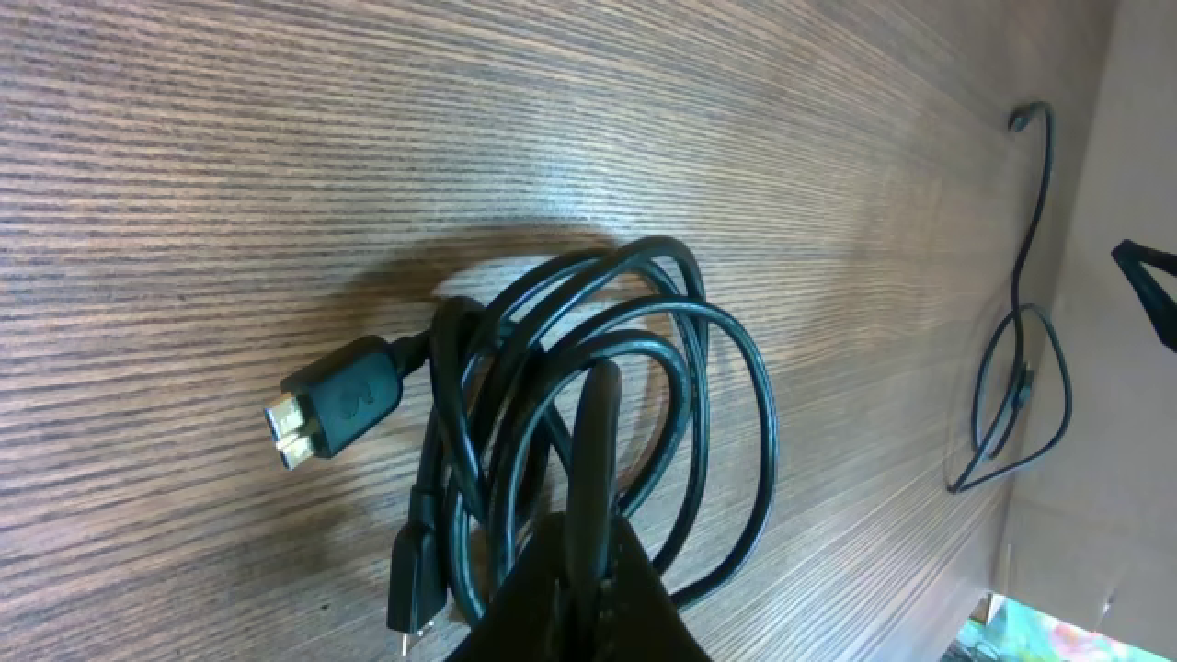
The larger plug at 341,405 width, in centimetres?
1.6 cm
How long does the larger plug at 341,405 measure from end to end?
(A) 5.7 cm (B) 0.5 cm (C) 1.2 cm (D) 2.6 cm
(D) 2.6 cm
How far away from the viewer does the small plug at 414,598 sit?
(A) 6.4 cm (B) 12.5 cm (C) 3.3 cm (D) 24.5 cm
(B) 12.5 cm
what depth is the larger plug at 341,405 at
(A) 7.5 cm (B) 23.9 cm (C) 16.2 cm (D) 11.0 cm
(D) 11.0 cm
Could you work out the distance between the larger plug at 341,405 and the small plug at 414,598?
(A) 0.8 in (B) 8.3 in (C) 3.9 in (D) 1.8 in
(D) 1.8 in
